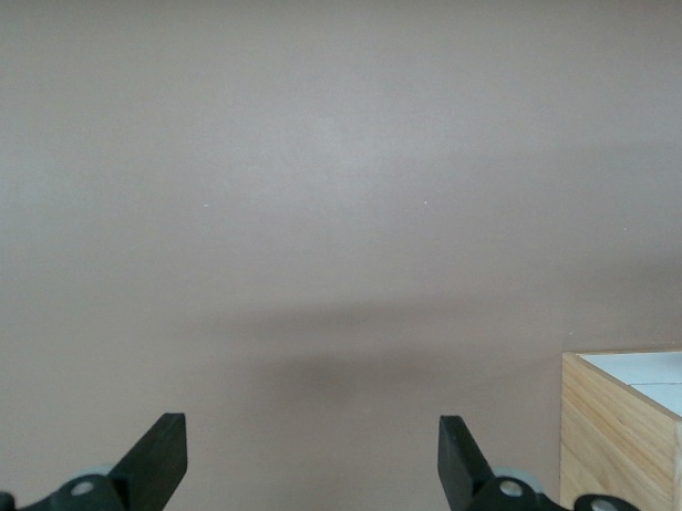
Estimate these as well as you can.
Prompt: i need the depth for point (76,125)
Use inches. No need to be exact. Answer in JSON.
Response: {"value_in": 21}

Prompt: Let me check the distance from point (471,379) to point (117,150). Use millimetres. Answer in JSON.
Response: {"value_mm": 544}

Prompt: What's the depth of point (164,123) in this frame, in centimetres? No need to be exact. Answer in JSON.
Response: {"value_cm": 54}

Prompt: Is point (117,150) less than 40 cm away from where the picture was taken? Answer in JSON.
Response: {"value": false}

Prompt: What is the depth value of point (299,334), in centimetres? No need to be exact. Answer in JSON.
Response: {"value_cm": 56}

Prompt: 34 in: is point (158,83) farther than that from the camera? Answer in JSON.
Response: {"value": false}

